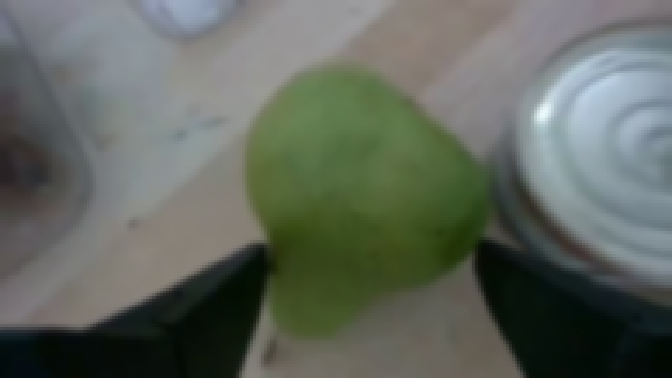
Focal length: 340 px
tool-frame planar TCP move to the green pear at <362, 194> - 0cm left / 2cm up
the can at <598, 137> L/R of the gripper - Right
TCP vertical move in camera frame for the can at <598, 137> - Up
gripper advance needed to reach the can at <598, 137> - 1cm
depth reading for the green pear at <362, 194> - 11cm
